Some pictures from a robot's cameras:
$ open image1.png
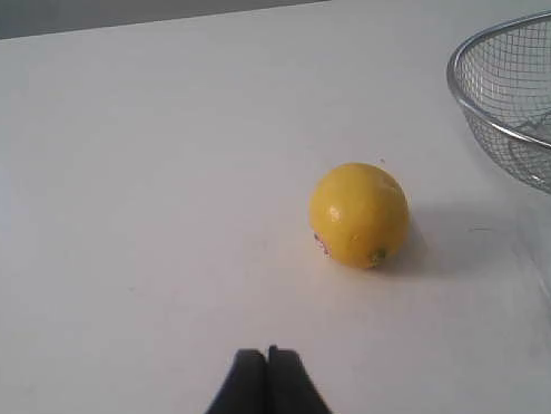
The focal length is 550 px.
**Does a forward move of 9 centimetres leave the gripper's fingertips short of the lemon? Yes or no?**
Yes

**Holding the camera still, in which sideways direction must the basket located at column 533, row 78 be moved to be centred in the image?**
left

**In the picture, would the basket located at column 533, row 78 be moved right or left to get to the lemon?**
left

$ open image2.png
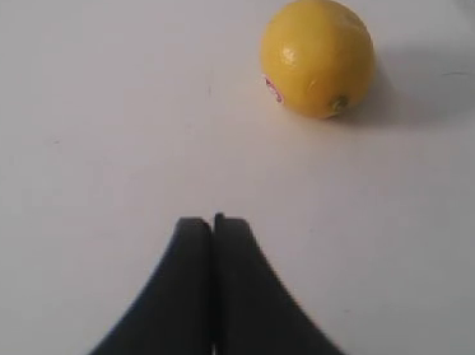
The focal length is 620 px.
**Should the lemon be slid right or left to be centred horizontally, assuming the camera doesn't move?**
left

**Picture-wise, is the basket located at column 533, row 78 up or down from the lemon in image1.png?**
up

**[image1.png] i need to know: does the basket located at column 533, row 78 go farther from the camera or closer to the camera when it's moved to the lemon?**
closer

